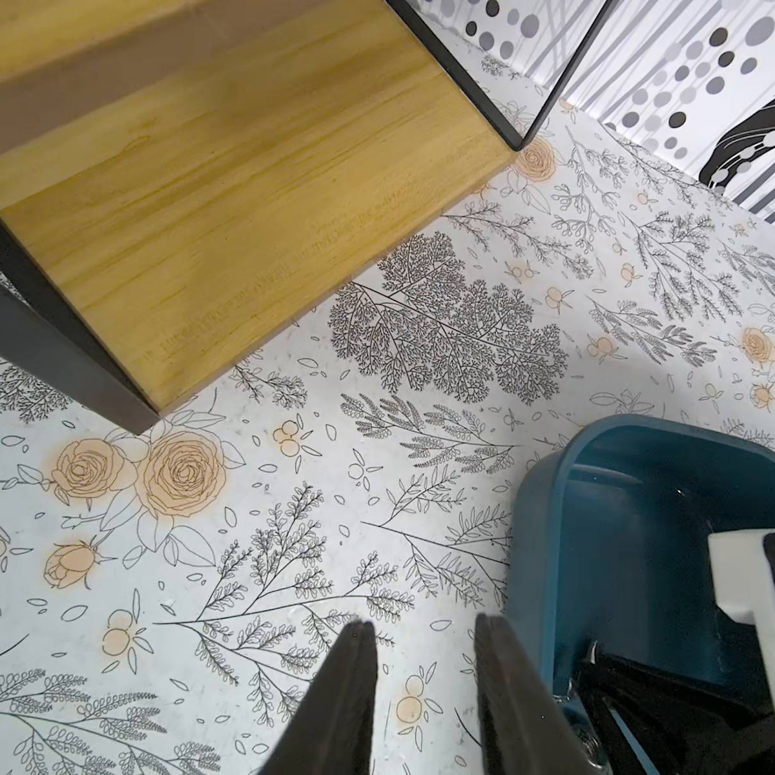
How far does the TCP still need to travel forward to reach the level of the flower-printed table cover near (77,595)? (Unit: centimetres) Tell me briefly. -> Close to 7.0 centimetres.
Should the end effector go left or right so it's aligned with the flower-printed table cover? Answer in a sentence. -> Pretty sure it's left.
